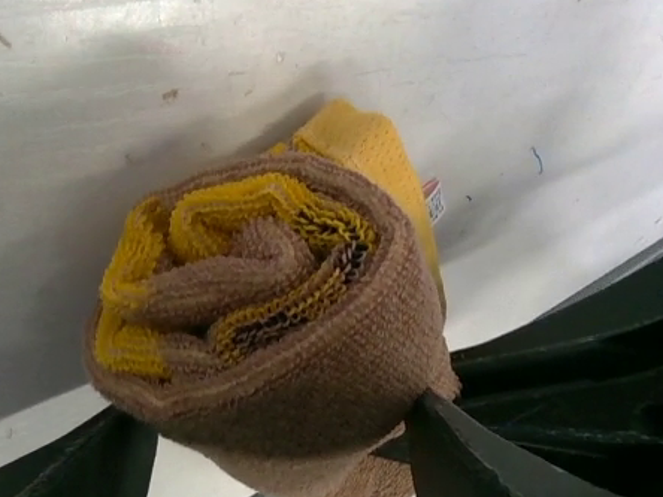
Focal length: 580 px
The point at (554, 454) is at a depth of 15.7 cm.
The distance separating the point at (32, 357) and the point at (293, 366) is roughly 7.1 cm.
The estimated distance from the point at (650, 379) to the point at (94, 90) is 14.4 cm.
Measured from the camera, the closer of the point at (94, 90) and the point at (508, 226) is the point at (94, 90).
